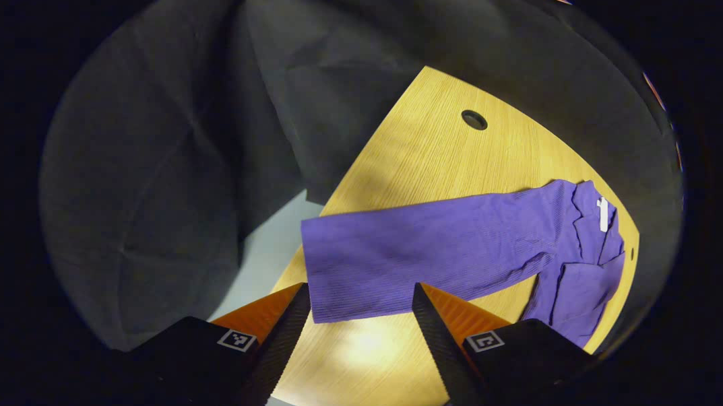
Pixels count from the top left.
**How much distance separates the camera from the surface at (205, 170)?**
427 mm

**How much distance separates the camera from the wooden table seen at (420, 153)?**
302 mm

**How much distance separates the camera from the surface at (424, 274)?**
236 mm

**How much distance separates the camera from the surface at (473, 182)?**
291 mm

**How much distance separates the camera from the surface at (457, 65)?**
347 mm

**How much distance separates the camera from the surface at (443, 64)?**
362 mm

